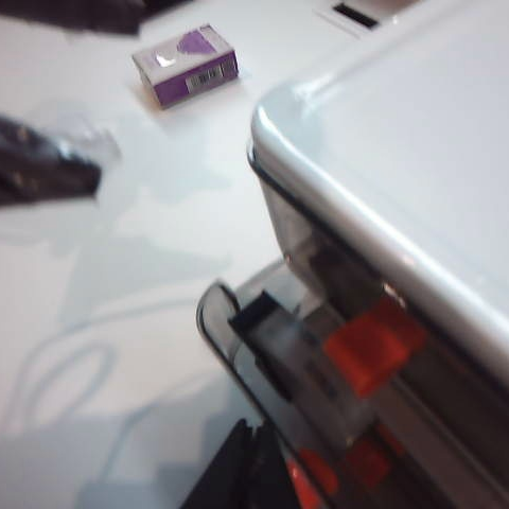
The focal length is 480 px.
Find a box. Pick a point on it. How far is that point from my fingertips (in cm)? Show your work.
Where the fingertips would meet: at (255, 440), depth ≈ 9.6 cm
Box: at (185, 66), depth ≈ 39.4 cm
Forward = object depth - fingertip depth = 39.4 - 9.6 = 29.8 cm
Right of the fingertips ≈ -8.5 cm
Down from the fingertips ≈ -18.9 cm
Straight-line distance = √(forward² + right² + down²) = √(29.8² + (-8.5)² + (-18.9)²) = 36.3 cm
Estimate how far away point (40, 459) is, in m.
0.247
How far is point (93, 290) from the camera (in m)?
0.306
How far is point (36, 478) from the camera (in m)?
0.241
